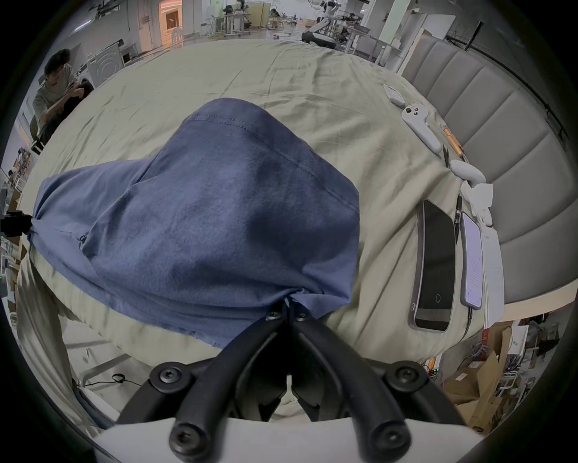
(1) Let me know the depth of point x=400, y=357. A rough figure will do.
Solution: 117 mm
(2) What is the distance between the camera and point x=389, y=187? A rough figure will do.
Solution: 182 mm
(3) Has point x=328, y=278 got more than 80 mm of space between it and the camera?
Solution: yes
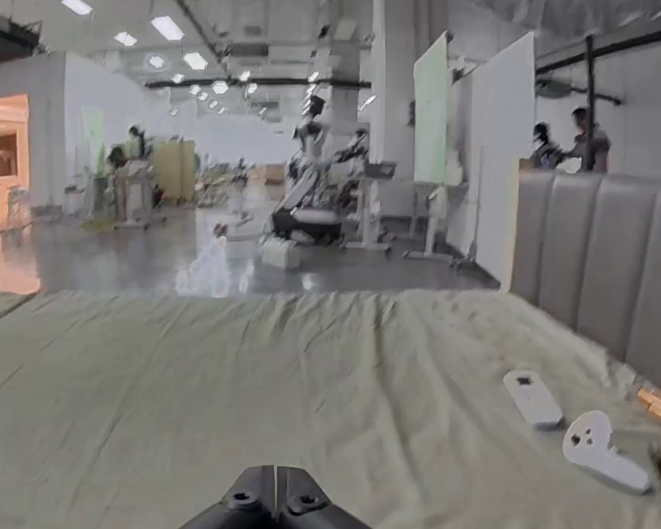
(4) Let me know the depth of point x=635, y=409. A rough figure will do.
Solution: 541 mm
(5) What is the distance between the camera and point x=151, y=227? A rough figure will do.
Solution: 5321 mm
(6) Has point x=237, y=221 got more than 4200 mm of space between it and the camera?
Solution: yes
